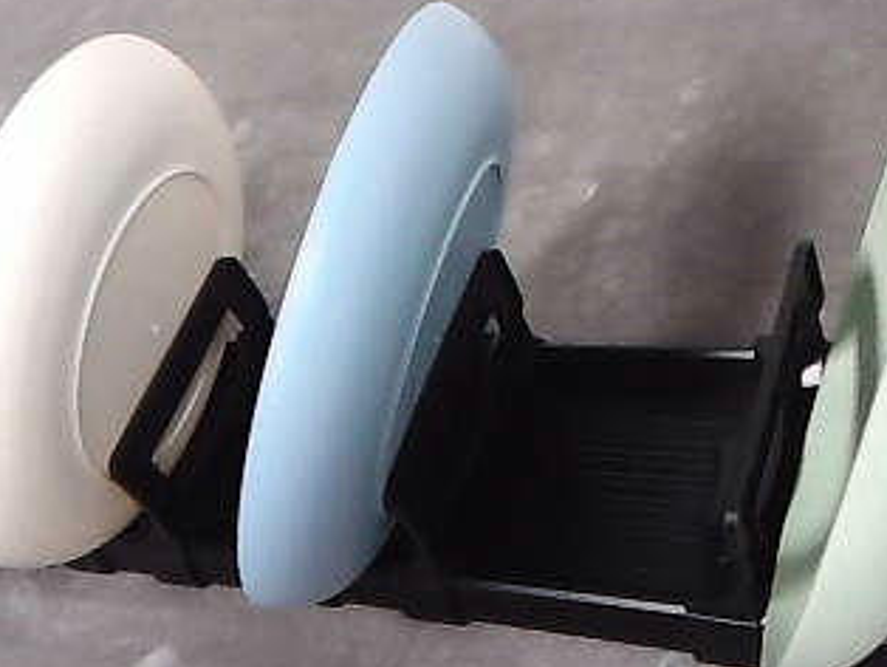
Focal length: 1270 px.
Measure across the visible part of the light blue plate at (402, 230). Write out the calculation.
Real span ≈ 17.7 cm
Opposite edges: (267, 602), (476, 26)
Apparent span = √((476 − 267)² + (602 − 26)²) = 613 px
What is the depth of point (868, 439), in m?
0.252
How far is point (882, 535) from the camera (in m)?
0.261
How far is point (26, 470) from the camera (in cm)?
41.6
